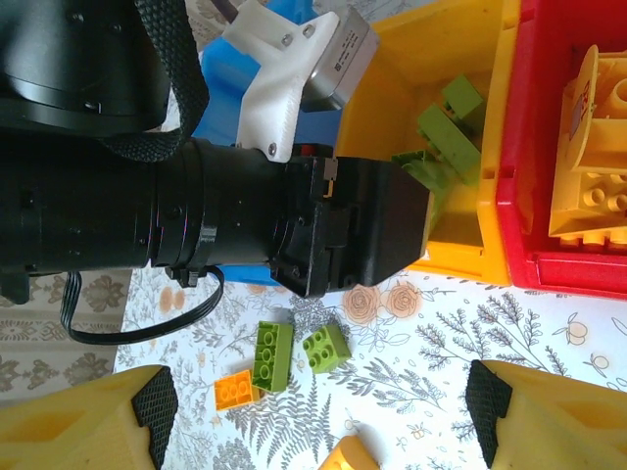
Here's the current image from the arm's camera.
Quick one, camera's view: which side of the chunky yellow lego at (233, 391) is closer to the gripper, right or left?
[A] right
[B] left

[A] right

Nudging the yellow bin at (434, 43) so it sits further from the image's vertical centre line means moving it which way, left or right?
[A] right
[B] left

[A] right

